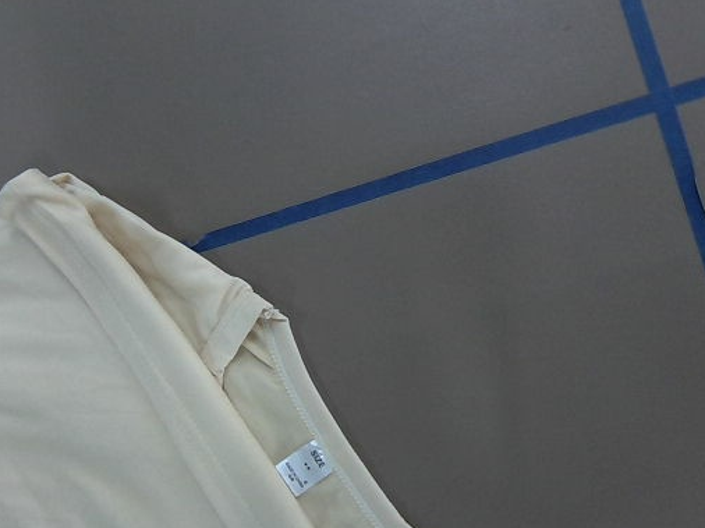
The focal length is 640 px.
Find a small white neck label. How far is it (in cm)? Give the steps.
Pixel: (307, 467)
Endpoints: (284, 481), (323, 455)
Size in pixels = √((323 - 284)² + (481 - 455)²) = 47 px
True size ≈ 2.6 cm
Distance from the camera = focal length × true size / size in pixels = 640 × 2.6 / 47 = 35.4 cm
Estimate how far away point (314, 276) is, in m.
0.363
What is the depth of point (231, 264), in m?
0.371
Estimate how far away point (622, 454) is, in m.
0.328
